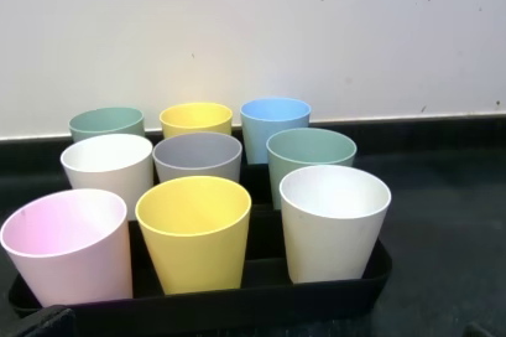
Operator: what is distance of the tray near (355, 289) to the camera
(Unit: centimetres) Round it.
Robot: approx. 27 cm
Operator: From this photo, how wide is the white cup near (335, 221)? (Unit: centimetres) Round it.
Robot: approx. 7 cm
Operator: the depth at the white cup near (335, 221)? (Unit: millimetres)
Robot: approx. 244 mm
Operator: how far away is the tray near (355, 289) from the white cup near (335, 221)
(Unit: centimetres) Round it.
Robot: approx. 6 cm
